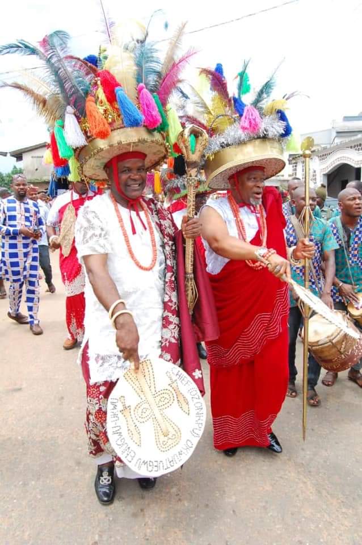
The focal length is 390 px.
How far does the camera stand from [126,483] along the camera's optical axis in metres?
2.45

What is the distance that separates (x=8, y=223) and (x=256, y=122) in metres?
4.21

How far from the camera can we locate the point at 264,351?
101 inches

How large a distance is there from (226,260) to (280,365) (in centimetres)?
77

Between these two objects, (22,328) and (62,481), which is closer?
(62,481)

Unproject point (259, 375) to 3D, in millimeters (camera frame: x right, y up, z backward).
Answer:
(517, -678, -2584)

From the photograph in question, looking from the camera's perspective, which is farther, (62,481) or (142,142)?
(62,481)

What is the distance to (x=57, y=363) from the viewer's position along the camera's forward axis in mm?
4371

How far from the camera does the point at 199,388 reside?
7.28 ft

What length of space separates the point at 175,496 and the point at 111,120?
7.07ft

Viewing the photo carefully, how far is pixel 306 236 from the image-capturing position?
8.32 ft

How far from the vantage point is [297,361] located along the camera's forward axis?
428cm

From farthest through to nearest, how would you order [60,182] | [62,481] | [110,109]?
1. [60,182]
2. [62,481]
3. [110,109]

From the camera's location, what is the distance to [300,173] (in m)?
16.8

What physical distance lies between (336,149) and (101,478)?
805 inches

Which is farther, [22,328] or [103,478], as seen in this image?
[22,328]

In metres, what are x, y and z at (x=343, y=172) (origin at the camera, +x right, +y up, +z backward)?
(9.33, 5.72, -22.55)

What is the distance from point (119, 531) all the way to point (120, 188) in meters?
1.83

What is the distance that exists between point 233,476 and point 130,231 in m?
1.67

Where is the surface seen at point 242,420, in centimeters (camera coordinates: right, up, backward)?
(43, -104, -274)

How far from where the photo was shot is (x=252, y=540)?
2.00 m

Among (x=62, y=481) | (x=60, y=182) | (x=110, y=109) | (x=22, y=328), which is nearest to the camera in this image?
(x=110, y=109)

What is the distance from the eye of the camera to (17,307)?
229 inches
